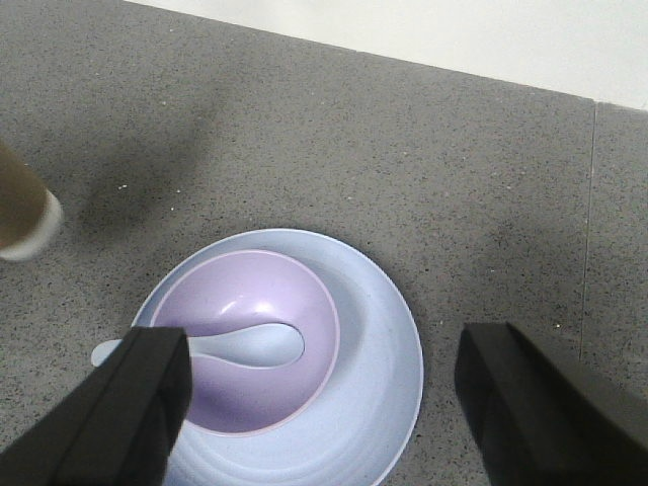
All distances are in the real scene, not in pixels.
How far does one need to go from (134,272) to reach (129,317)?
0.138 feet

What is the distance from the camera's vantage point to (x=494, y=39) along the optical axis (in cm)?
54.4

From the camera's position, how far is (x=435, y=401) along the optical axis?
0.386 metres

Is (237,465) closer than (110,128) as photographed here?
Yes

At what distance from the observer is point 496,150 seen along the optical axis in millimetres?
525

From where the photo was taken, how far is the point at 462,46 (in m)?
0.562

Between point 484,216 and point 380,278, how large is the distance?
0.448 ft

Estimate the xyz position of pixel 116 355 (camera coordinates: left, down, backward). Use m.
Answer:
(0.039, 0.024, -0.095)

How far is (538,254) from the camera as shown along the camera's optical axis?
1.505 feet

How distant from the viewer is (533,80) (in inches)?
22.41

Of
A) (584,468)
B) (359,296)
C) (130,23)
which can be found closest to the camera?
(584,468)

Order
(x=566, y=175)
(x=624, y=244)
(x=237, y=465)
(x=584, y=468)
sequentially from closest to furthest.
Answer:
1. (x=584, y=468)
2. (x=237, y=465)
3. (x=624, y=244)
4. (x=566, y=175)

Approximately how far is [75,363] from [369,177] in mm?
305

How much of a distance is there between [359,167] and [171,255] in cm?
20.2

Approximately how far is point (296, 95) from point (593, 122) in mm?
324

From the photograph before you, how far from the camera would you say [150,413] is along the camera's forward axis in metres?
0.083

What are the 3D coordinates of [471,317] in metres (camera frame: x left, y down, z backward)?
(-0.121, 0.075, -0.423)

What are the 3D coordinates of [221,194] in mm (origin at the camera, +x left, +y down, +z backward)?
(102, -32, -491)

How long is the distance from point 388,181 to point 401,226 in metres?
0.054

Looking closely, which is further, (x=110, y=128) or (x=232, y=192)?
(x=110, y=128)

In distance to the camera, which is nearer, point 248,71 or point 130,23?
point 248,71

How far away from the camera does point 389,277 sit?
1.452 ft

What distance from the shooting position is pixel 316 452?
36.0cm
